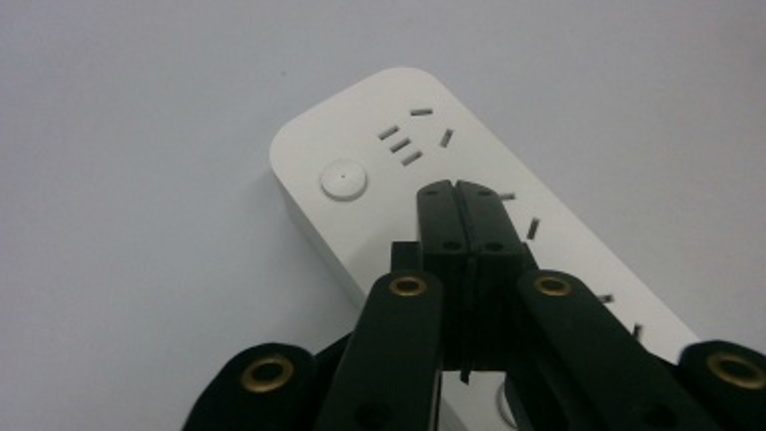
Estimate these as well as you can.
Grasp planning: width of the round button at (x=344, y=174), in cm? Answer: 1.4 cm
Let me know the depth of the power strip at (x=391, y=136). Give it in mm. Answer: 145 mm
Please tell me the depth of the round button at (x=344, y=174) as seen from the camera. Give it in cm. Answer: 13.6 cm
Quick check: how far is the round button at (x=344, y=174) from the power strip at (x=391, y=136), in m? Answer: 0.022 m
